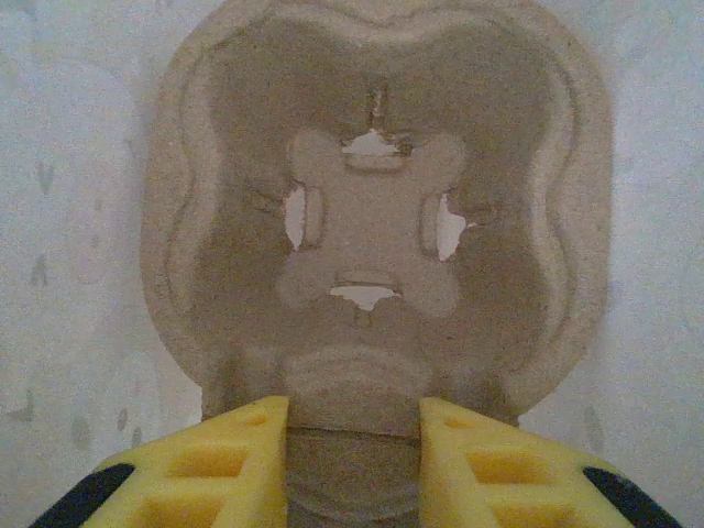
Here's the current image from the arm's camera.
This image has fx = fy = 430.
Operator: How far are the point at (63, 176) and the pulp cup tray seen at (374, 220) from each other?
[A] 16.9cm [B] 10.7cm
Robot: A
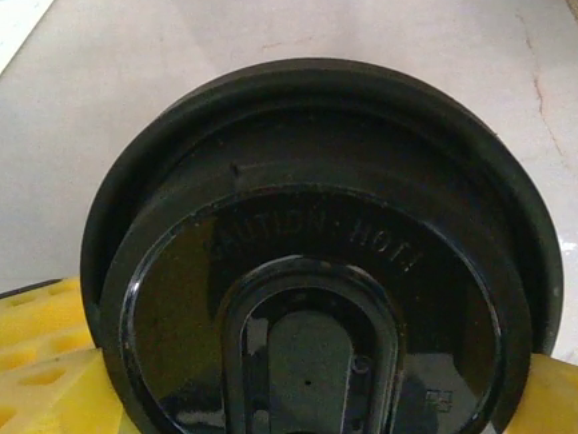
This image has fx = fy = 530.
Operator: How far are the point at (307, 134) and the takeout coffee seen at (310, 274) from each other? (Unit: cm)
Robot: 2.1cm.
